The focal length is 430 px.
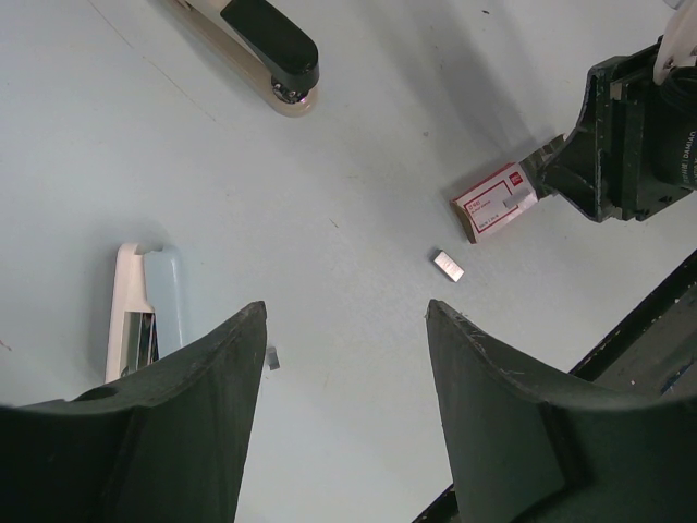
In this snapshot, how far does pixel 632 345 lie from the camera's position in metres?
0.398

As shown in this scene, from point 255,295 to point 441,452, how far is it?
20.7 centimetres

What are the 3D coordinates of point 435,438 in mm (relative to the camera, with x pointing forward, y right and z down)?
(360, 70, 147)

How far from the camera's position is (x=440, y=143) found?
0.342 metres

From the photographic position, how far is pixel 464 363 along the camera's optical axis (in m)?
0.104

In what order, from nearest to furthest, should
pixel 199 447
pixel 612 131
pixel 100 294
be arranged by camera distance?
pixel 199 447 → pixel 612 131 → pixel 100 294

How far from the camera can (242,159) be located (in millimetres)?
320

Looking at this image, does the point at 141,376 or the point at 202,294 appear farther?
the point at 202,294

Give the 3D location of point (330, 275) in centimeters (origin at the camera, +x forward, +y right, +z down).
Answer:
(33.5, -1.7, 0.8)

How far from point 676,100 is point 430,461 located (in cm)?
30.6

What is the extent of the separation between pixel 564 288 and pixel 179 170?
337 millimetres

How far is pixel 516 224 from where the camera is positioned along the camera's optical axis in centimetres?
36.2

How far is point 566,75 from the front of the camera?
36.8cm

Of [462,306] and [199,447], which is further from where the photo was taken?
[462,306]

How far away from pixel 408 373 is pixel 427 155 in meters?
0.178

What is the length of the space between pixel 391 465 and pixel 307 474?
0.230ft

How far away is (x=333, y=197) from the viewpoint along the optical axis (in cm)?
33.2

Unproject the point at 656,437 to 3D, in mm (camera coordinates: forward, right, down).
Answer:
(41, 29, 17)

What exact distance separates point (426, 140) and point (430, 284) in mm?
117

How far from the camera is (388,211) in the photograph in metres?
0.337

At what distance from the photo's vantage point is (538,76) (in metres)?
0.362

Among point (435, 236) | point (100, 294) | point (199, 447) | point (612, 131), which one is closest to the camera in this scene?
point (199, 447)

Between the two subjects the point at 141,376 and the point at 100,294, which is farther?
the point at 100,294
